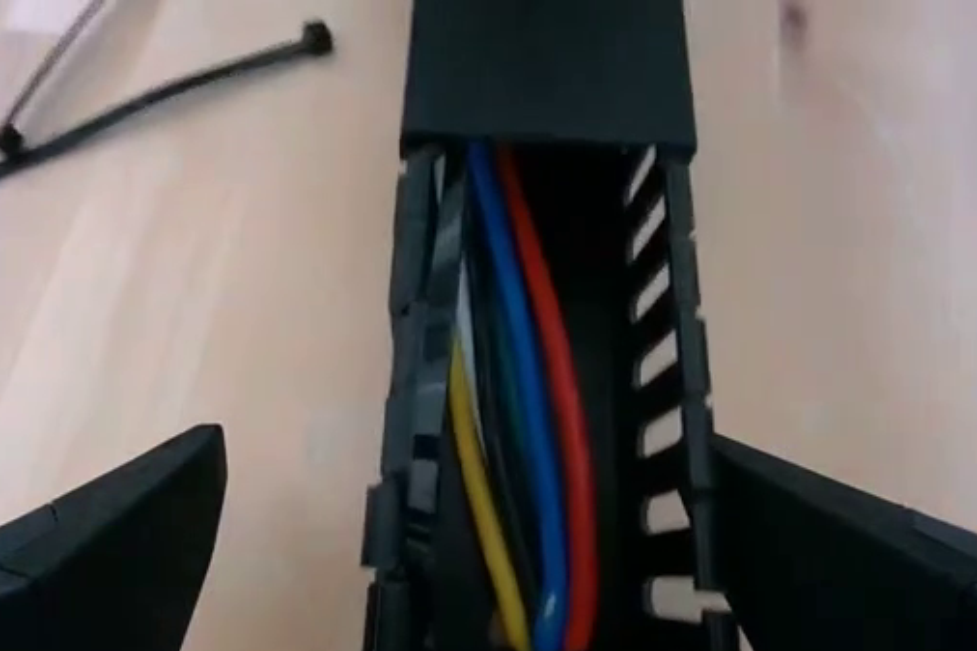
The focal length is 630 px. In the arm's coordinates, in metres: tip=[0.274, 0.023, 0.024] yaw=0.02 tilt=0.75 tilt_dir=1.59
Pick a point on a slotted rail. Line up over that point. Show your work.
Slotted rail: at (543, 116)
Where the gripper would land: (457, 476)
Error right in the picture ≈ 0.015 m
Error up in the picture ≈ 0.055 m
Picture right, in the arm's axes = (cos(yaw), sin(yaw)) = (cos(0.02), sin(0.02)) = (1.000, 0.020)
Picture up, in the arm's axes = (-sin(yaw), cos(yaw)) = (-0.020, 1.000)
Move = error right * picture right + error up * picture up = 0.015 * (1.000, 0.020) + 0.055 * (-0.020, 1.000) = (0.014, 0.055) m
Goal = tip + move = (0.274, 0.023) + (0.014, 0.055) = (0.288, 0.078) m
Distance to move = sqrt(0.014^2 + 0.055^2) = 0.057 m
Lined up before the move (within 0.02 m)? 0.057 >= 0.02, so no
